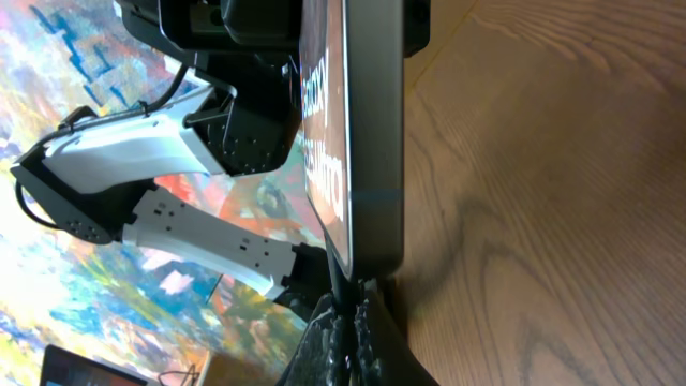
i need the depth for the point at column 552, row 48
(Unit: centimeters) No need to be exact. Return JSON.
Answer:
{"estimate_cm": 46}
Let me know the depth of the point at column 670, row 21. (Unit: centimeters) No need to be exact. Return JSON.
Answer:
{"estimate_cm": 33}
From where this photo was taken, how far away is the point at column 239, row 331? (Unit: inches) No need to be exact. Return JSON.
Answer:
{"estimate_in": 58}
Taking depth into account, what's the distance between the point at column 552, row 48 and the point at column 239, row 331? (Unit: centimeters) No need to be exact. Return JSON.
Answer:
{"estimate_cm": 146}
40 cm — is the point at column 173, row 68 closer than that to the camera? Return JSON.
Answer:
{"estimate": false}
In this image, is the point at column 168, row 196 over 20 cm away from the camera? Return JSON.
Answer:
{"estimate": true}
